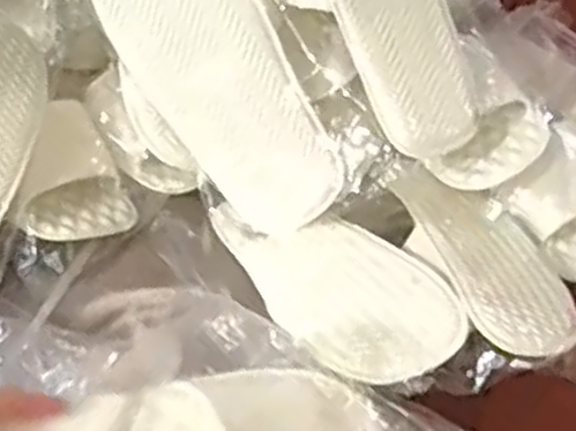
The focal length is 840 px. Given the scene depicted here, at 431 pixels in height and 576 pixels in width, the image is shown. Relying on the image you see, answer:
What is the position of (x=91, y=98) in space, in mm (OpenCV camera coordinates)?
(-160, -96, 676)

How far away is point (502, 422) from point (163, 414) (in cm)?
23.1

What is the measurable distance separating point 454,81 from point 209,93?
188mm

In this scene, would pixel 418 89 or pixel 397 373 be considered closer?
pixel 397 373

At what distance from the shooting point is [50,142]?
0.622 metres

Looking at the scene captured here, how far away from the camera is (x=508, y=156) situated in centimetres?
66.7

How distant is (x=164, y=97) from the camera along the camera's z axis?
2.063ft

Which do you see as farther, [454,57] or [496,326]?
[454,57]

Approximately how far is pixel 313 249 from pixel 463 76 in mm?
180

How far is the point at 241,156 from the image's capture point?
63.6 cm

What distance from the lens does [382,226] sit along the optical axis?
0.643 meters

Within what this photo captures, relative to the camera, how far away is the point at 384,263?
592 mm

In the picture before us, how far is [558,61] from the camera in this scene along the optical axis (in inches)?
31.07

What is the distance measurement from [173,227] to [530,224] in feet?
0.915

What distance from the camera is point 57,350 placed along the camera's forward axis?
557 mm

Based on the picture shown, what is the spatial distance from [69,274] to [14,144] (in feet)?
0.343

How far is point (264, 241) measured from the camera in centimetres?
63.6

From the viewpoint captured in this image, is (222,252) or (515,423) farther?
(222,252)

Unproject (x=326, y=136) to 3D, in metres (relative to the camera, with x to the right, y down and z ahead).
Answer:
(0.029, -0.060, 0.633)

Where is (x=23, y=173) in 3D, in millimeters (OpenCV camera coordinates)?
(-194, -31, 609)

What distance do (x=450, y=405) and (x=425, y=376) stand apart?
5.3 cm
